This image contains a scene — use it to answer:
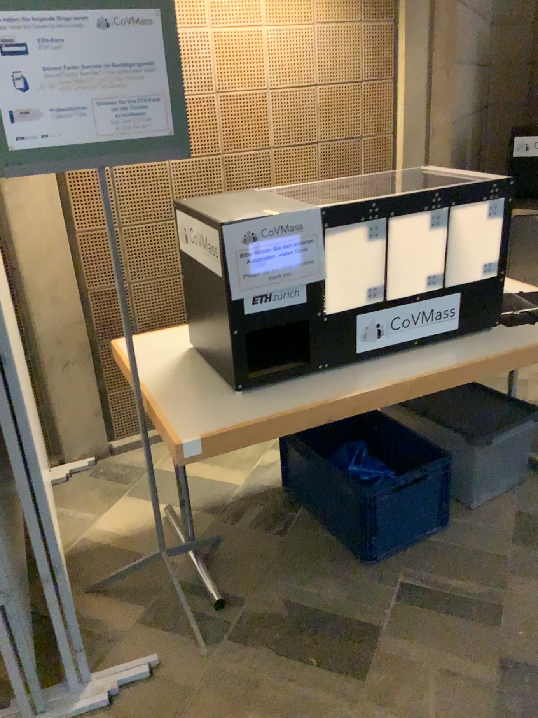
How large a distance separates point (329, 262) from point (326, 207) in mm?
162

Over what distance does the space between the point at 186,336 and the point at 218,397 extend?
49cm

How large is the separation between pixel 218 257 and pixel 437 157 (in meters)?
3.61

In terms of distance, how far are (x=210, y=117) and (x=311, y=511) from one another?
1739 millimetres

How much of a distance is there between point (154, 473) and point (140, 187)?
1.22 meters

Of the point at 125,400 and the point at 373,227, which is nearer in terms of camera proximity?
the point at 373,227

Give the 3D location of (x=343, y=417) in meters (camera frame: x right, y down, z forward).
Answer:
(0.23, 0.18, 1.92)

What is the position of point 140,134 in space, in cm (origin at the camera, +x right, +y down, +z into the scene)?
(-34, -59, 162)

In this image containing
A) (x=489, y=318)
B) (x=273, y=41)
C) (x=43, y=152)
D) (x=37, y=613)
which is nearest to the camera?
(x=43, y=152)

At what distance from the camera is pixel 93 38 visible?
1.49m

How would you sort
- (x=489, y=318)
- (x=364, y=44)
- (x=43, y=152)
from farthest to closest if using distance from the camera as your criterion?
(x=364, y=44)
(x=489, y=318)
(x=43, y=152)

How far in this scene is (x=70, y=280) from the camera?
8.65 ft

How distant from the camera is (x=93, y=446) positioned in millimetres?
2989

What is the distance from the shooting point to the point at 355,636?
6.32 feet

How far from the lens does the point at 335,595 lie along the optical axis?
2088mm

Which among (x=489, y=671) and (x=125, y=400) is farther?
(x=125, y=400)

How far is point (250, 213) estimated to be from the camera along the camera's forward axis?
5.67ft

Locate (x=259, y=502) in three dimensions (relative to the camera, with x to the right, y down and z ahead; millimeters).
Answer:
(-40, 597, 2595)

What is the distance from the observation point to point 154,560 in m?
2.19

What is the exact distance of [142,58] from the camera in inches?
61.7

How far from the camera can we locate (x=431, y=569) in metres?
2.18

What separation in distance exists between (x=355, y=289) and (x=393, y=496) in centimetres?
80

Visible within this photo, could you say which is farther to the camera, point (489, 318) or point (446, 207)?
point (489, 318)
